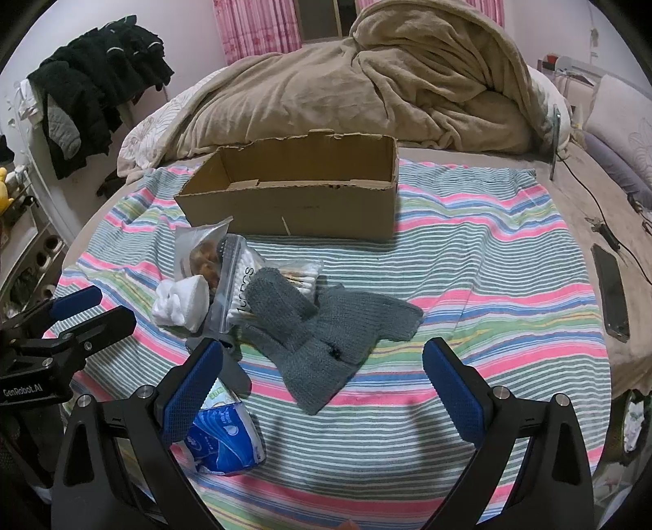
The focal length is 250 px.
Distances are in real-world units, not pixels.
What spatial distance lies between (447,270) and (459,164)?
0.337 meters

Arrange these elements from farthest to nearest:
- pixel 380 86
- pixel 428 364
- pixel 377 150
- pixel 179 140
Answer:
pixel 179 140
pixel 380 86
pixel 377 150
pixel 428 364

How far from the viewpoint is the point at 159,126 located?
58.7cm

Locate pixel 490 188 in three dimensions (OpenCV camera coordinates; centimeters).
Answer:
(25.4, -11.7, 30.5)

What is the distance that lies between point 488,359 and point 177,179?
573mm

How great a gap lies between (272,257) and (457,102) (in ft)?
1.665

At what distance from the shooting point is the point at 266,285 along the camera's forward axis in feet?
0.600

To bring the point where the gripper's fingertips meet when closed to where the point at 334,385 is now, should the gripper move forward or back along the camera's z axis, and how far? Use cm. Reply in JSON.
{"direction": "forward", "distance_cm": 3.9}

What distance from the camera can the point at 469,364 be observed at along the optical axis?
0.501 feet

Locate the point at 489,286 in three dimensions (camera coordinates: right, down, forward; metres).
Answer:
(0.161, 0.020, 0.203)

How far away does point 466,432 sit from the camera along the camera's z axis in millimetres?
62

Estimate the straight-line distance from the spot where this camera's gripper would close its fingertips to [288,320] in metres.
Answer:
0.061

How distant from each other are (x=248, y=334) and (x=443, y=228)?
215mm

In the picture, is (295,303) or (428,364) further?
(295,303)

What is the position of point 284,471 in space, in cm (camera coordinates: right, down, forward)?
(-2.9, 15.7, 14.3)

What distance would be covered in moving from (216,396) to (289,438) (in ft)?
0.225

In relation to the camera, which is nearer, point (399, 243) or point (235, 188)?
point (399, 243)

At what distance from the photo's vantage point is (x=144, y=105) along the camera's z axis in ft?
3.977

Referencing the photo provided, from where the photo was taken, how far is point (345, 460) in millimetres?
137

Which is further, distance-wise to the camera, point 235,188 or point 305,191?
point 235,188

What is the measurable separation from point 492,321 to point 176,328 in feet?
1.021

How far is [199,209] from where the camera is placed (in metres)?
0.263

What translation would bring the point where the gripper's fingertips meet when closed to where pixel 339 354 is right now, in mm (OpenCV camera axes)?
(11, 26, 41)

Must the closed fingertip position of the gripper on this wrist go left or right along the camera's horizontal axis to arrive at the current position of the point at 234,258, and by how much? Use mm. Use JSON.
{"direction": "left", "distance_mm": 78}

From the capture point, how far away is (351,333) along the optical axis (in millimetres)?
172

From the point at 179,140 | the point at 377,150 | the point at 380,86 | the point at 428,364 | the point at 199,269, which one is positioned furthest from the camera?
the point at 179,140

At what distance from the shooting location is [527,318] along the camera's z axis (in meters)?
0.163
